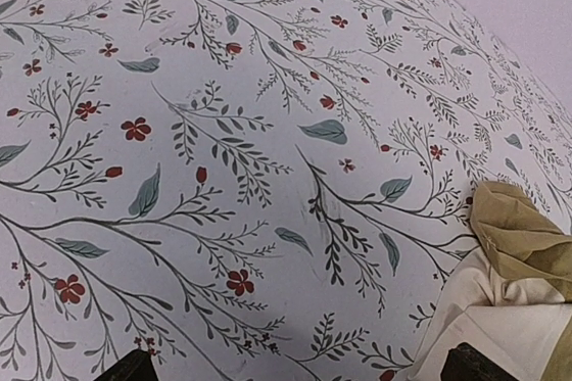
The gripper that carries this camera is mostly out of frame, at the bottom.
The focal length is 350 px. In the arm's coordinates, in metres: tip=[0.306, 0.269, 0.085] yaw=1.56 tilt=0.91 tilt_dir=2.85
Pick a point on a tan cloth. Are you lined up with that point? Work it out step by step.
Tan cloth: pixel (533, 297)
Spot straight below the gripper: (249, 357)
Gap right in the image: about 0.198 m
Gap up in the image: about 0.019 m
Image right, in the arm's axes = (cos(yaw), sin(yaw)) = (cos(1.56), sin(1.56)) = (0.011, 1.000)
Image up, in the arm's axes = (-sin(yaw), cos(yaw)) = (-1.000, 0.011)
Move = gap right * image right + gap up * image up = 0.198 * (0.011, 1.000) + 0.019 * (-1.000, 0.011) = (-0.017, 0.198) m
New position = tip + move = (0.306, 0.269) + (-0.017, 0.198) = (0.289, 0.467) m
Distance to move = sqrt((-0.017)^2 + 0.198^2) = 0.199 m
Lined up (within 0.02 m)? 0.199 >= 0.02, so no
